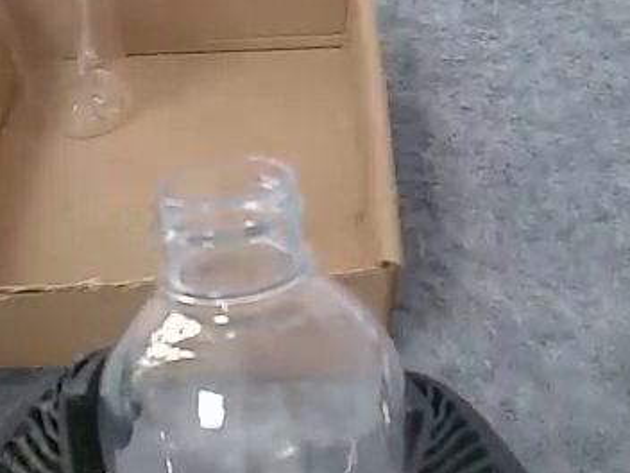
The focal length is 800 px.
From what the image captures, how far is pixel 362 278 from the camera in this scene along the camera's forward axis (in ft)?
0.726

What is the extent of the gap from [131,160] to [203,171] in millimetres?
30

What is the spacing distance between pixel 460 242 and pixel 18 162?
0.173 meters

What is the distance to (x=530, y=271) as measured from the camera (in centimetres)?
28.1

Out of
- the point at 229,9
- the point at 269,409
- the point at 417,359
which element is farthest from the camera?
the point at 229,9

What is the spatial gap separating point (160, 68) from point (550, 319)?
19.1 cm

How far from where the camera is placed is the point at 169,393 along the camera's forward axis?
0.113 m

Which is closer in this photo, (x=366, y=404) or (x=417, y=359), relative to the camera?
(x=366, y=404)

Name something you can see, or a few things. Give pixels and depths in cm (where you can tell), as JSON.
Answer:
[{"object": "cardboard box", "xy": [129, 303]}, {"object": "open bottle", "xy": [244, 382], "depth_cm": 11.5}]

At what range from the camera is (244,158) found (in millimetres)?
312

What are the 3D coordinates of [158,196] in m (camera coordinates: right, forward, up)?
(-0.059, 0.302, 0.015)

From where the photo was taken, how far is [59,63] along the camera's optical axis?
0.299 meters

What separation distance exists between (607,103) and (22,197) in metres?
0.235

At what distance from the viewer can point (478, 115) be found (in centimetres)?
32.9

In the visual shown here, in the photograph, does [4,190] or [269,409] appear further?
[4,190]

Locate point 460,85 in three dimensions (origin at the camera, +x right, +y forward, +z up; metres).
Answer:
(0.061, 0.340, 0.064)

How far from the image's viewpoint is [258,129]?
1.056 ft

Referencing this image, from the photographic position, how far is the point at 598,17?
1.201 feet
